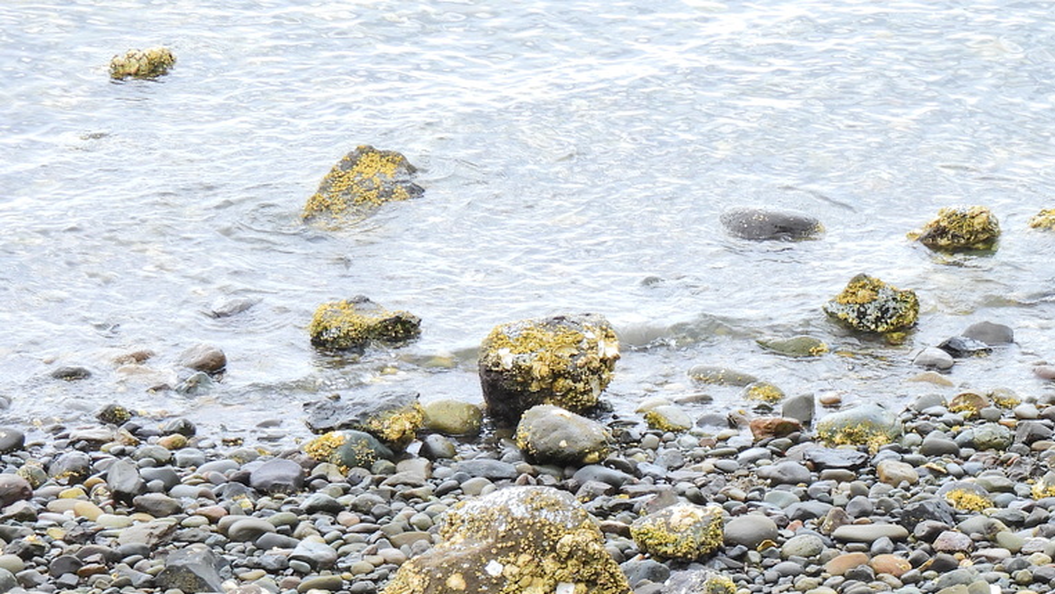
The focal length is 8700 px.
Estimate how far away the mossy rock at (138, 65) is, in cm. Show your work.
Edges: (108, 68), (175, 60)
Physical span ≈ 18.5 cm
Span in the image = sqrt((175 - 108)^2 + (68 - 60)^2) = 67 px
Distance from the camera = focal length * physical span / span in the image = 8700 * 18.5 / 67 = 2402.2 cm
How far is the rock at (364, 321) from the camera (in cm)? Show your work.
Edges: (310, 340), (418, 316)
Physical span ≈ 26.9 cm
Span in the image = sqrt((418 - 310)^2 + (340 - 316)^2) = 111 px
Distance from the camera = focal length * physical span / span in the image = 8700 * 26.9 / 111 = 2108.4 cm
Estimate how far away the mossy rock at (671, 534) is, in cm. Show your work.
Edges: (631, 531), (722, 531)
Physical span ≈ 20.2 cm
Span in the image = 722 - 631 = 91 px
Distance from the camera = focal length * physical span / span in the image = 8700 * 20.2 / 91 = 1931.2 cm
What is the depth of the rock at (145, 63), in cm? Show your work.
Edges: (108, 68), (175, 59)
Physical span ≈ 18.6 cm
Span in the image = sqrt((175 - 108)^2 + (68 - 59)^2) = 68 px
Distance from the camera = focal length * physical span / span in the image = 8700 * 18.6 / 68 = 2379.7 cm
